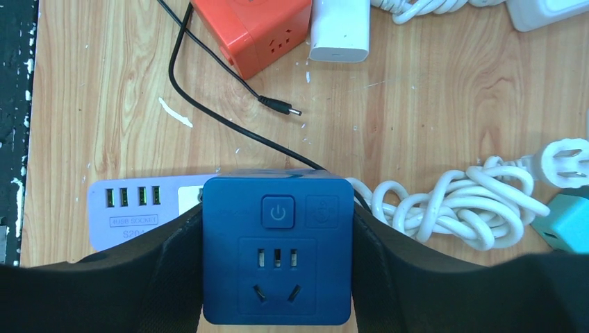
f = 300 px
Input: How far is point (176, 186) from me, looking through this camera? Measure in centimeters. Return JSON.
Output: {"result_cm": 19.9}
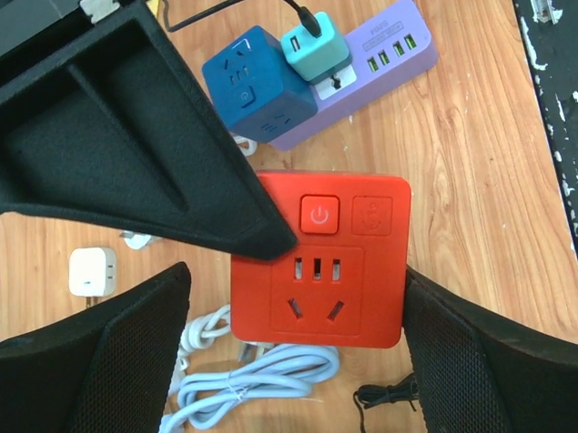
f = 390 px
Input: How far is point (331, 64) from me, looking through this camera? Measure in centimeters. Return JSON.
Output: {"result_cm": 30.4}
